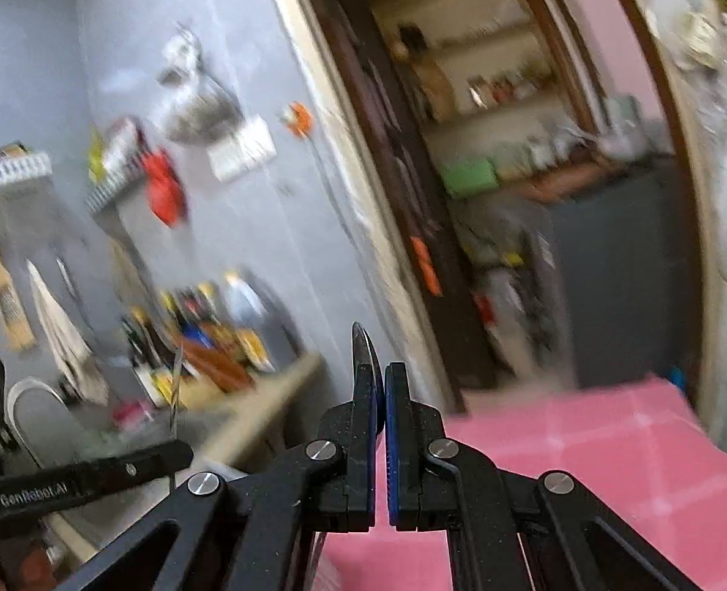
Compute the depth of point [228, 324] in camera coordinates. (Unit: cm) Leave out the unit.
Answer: 92.3
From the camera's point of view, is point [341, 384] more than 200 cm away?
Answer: no
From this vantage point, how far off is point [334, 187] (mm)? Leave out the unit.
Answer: 731
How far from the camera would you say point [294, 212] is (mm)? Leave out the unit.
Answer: 778
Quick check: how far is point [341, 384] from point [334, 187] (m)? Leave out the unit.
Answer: 0.465
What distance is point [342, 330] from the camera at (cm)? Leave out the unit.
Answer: 84.6
